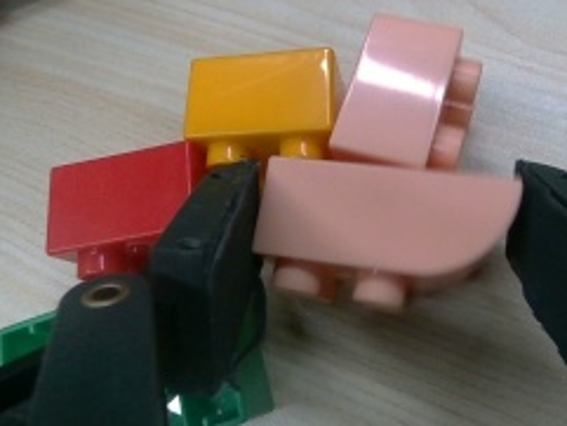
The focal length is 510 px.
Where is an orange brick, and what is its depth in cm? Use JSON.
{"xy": [264, 95], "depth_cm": 10.6}
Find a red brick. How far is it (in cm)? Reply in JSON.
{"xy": [116, 205], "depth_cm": 10.3}
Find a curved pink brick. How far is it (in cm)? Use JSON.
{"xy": [379, 220], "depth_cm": 8.0}
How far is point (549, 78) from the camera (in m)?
0.132
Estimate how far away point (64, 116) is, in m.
0.151
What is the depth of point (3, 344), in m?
0.088
